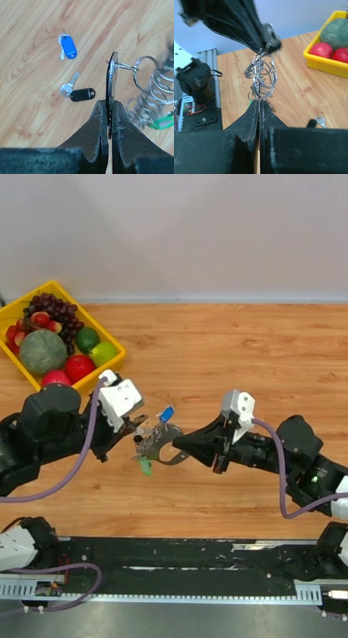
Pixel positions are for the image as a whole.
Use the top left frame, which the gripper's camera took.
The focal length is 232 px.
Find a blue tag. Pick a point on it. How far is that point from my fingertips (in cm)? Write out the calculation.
Where the fingertips would meet: pixel (109, 106), depth ≈ 14.9 cm
Blue tag: pixel (67, 46), depth ≈ 45.2 cm
Ahead = object depth - fingertip depth = 45.2 - 14.9 = 30.3 cm
Right of the fingertips ≈ -8.7 cm
Down from the fingertips ≈ -8.2 cm
Straight-line distance = √(ahead² + right² + down²) = √(30.3² + (-8.7)² + (-8.2)²) = 32.6 cm
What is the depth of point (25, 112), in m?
0.44
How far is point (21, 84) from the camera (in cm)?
45.5
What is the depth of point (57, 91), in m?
0.44
